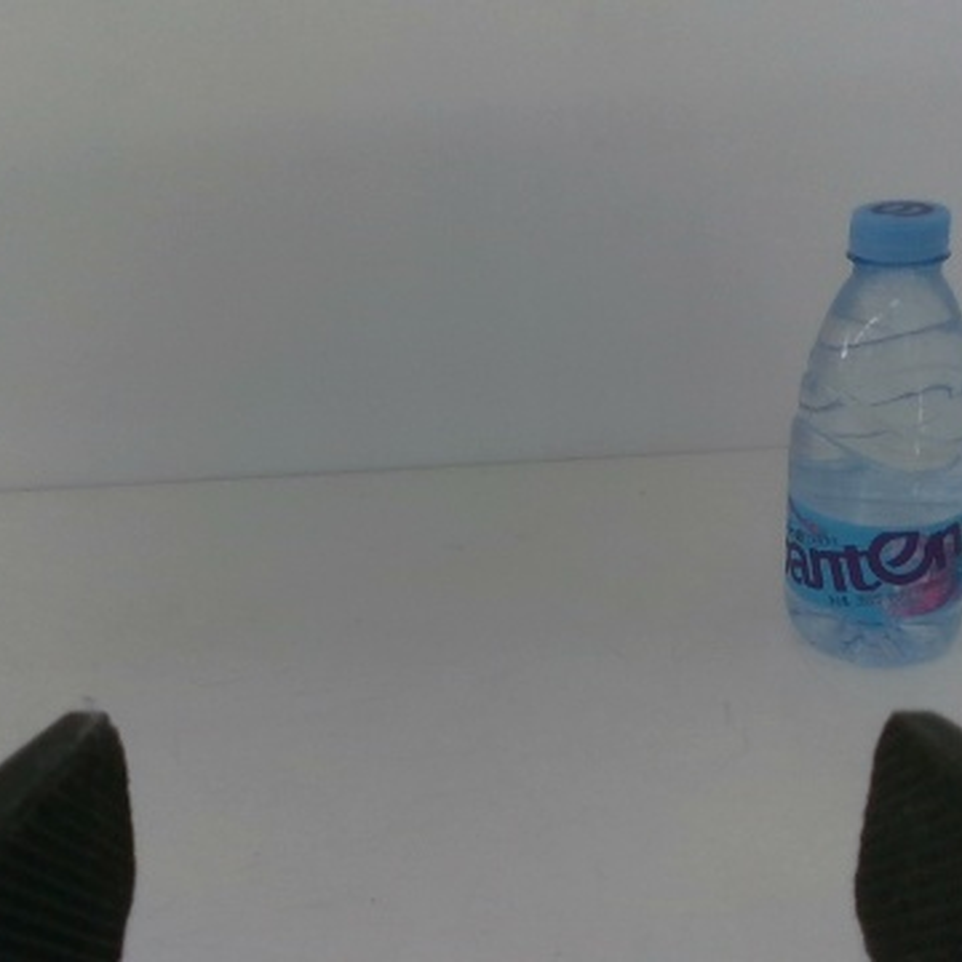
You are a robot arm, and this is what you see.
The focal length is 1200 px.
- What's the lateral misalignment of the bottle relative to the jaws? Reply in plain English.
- It's 150mm right.
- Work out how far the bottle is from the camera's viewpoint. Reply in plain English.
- 415mm from the camera.
